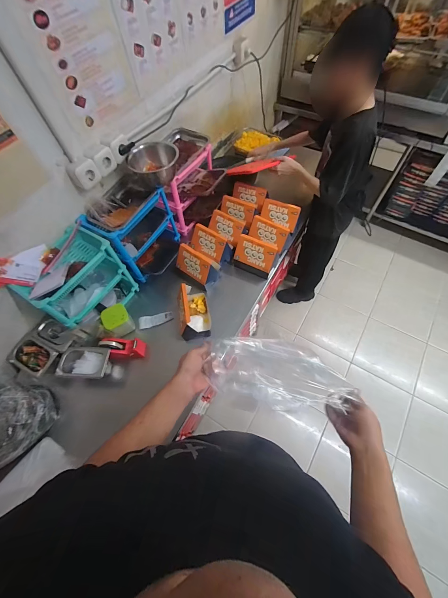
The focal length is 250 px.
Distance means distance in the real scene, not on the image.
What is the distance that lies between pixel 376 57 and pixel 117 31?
32.74 inches

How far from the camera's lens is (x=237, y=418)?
1.602m

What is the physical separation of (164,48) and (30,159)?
659 mm

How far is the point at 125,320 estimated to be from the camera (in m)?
0.985

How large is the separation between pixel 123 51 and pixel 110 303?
89.4 centimetres

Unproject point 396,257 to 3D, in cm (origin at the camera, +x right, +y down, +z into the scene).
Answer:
(135.2, -32.7, 196.0)

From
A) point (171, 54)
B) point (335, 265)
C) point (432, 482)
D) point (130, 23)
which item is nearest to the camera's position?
point (130, 23)

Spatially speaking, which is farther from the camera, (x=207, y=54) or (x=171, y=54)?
(x=207, y=54)

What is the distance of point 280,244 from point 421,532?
1.674 metres

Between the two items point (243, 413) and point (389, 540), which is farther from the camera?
point (243, 413)

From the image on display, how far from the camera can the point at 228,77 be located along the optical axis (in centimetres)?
130.3

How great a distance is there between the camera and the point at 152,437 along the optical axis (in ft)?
1.593

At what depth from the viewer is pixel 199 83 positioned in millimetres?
1150

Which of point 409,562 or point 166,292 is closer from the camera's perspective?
point 409,562

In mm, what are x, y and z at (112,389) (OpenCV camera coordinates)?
(-452, 366, 1006)

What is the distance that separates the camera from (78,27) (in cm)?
69.0

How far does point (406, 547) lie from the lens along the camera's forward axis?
398mm

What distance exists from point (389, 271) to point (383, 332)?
0.531 metres

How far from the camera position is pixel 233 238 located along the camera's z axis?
3.735ft

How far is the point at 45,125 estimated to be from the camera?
724 millimetres

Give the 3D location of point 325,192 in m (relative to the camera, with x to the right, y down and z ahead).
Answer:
(0.436, -0.458, 1.068)

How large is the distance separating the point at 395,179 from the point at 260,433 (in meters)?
2.012

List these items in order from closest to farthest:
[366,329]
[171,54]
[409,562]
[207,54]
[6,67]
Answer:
1. [409,562]
2. [6,67]
3. [171,54]
4. [207,54]
5. [366,329]
